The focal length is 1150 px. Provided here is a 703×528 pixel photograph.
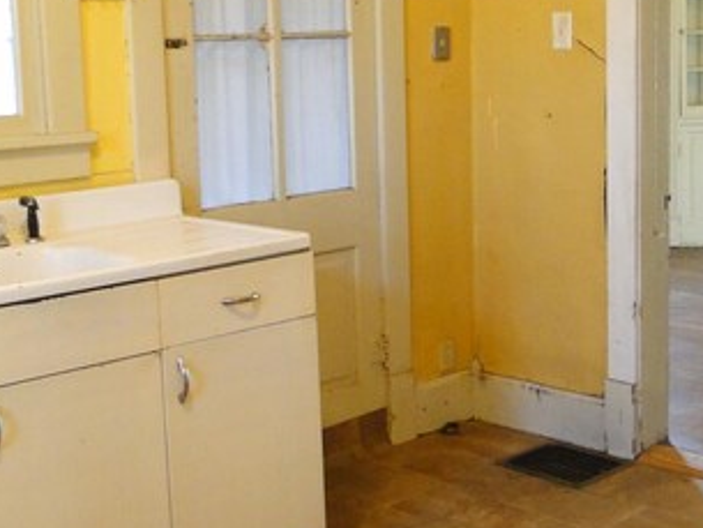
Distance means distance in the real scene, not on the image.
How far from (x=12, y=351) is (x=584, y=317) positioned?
2172 mm

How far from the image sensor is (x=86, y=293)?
8.32ft

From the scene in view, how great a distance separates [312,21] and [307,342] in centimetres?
124

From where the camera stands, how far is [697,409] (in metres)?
4.37

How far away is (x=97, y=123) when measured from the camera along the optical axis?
3190 millimetres

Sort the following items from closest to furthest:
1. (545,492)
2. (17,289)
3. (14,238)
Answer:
(17,289), (14,238), (545,492)

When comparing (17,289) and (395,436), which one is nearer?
(17,289)

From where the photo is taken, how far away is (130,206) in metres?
3.25

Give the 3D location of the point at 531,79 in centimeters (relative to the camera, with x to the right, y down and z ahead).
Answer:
(63, -65, 401)

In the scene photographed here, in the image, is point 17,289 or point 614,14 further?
point 614,14

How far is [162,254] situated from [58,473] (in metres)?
0.56

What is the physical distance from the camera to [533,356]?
4.17 meters

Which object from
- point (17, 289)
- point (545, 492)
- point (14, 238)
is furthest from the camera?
point (545, 492)

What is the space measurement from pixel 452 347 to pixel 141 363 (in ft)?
6.01

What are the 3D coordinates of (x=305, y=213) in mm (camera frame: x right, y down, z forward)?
(-151, -167, 3758)

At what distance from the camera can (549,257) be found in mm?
4060

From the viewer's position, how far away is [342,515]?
3526 mm

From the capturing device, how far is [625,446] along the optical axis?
3.91 m

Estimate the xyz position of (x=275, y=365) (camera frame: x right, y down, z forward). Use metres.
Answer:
(-0.19, 0.25, 2.91)

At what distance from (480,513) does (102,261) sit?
1424 millimetres

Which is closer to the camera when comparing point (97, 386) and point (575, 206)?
point (97, 386)

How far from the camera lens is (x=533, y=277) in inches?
162

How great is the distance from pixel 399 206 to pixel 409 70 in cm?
48
